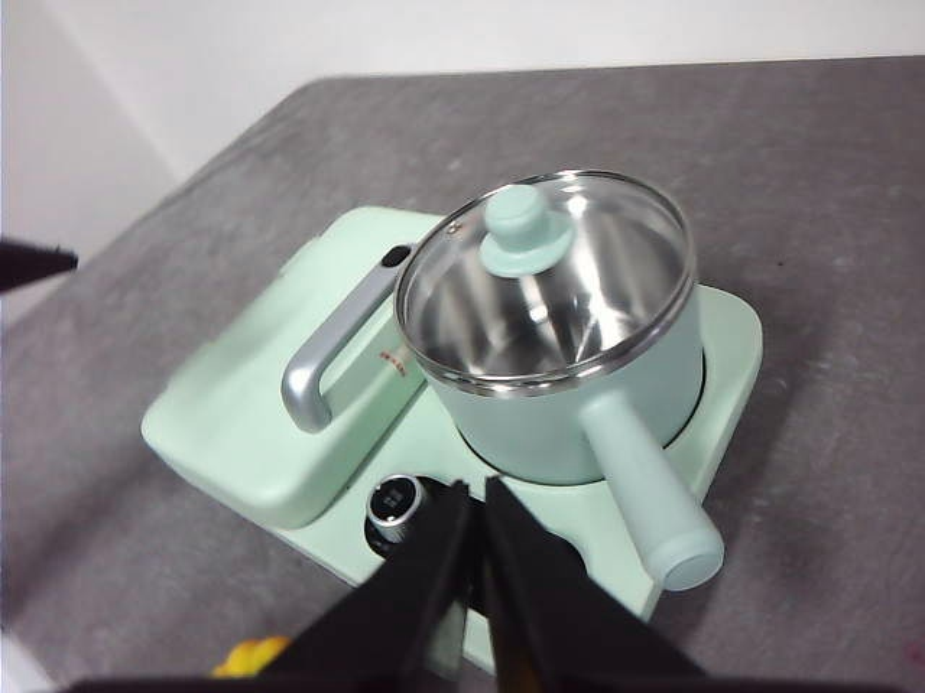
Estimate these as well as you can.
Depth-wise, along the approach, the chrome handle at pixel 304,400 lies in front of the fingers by 9.2 inches.
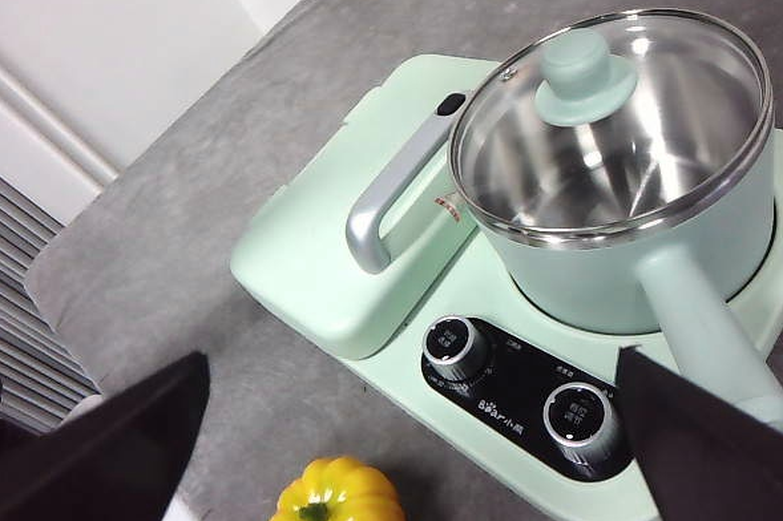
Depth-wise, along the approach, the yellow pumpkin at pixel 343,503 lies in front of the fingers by 6.1 inches.
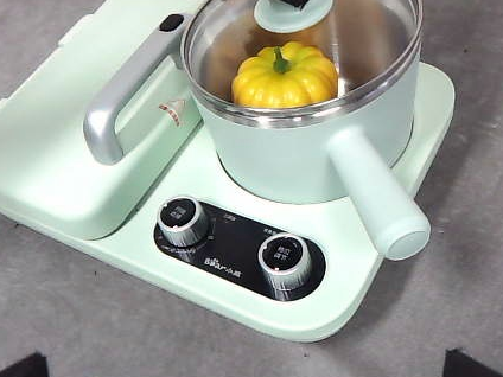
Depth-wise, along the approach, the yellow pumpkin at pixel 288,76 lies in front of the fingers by 11.8 inches.
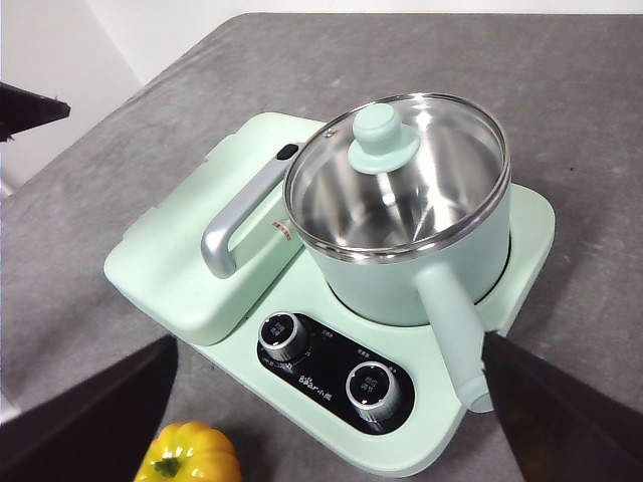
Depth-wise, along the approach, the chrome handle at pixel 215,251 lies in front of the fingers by 9.0 inches.
